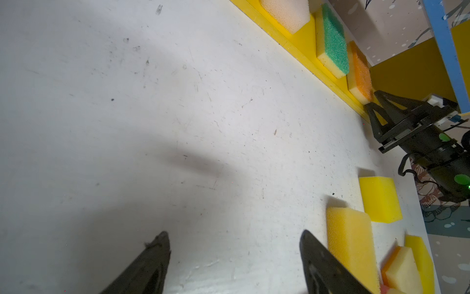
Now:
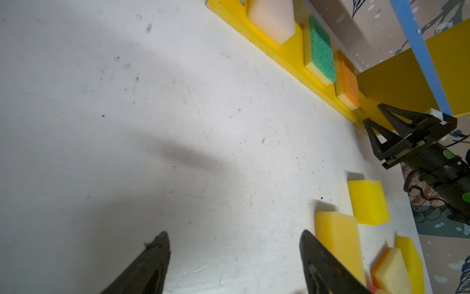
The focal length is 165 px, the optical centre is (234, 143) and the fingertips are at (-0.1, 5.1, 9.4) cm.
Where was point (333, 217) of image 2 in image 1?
[346, 214]
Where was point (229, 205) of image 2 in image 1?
[241, 197]
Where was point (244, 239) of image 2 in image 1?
[256, 234]
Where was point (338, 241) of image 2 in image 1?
[351, 238]
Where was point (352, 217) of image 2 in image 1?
[365, 214]
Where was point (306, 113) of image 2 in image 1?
[318, 106]
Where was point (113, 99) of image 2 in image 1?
[123, 82]
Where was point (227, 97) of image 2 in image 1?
[239, 86]
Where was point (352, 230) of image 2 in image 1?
[365, 227]
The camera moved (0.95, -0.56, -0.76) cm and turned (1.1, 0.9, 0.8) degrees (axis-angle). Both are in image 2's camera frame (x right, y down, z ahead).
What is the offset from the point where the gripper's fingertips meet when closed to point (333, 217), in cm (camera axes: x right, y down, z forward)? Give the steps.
Match in image 1: (346, 214)
Lens distortion: small
Corrected for the turn = (346, 214) rotated by (-1.1, -0.9, -0.8) degrees = (344, 215)
Disparity in x = 344 - 333 = 11 px
Pixels from centre = 344 - 234 = 110 px
Depth = (focal length * move right - pixels from centre * move ahead) / disparity = (165 * 0.95 - 110 * (-0.76)) / 11 = (156.75 - (-83.6)) / 11 = 240.35 / 11 = 21.8 cm
Right of the camera ~ 13.1 cm
Down from the camera ~ 9.2 cm
Offset = (right, down, depth) - fingertips = (13.1, 9.2, 21.8) - (-0.1, 5.1, 9.4) = (13.2, 4.1, 12.4) cm
Between the fingers? no
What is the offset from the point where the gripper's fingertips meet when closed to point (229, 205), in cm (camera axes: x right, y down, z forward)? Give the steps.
Match in image 1: (241, 197)
Lens distortion: small
Corrected for the turn = (241, 197) rotated by (-1.1, -0.9, -0.8) degrees = (239, 200)
Disparity in x = 239 - 229 = 10 px
Pixels from centre = 239 - 234 = 5 px
Depth = (focal length * move right - pixels from centre * move ahead) / disparity = (165 * 0.95 - 5 * (-0.76)) / 10 = (156.75 - (-3.8)) / 10 = 160.55 / 10 = 16.1 cm
Right of the camera ~ -0.5 cm
Down from the camera ~ 5.6 cm
Offset = (right, down, depth) - fingertips = (-0.5, 5.6, 16.1) - (-0.1, 5.1, 9.4) = (-0.4, 0.5, 6.7) cm
Between the fingers? no
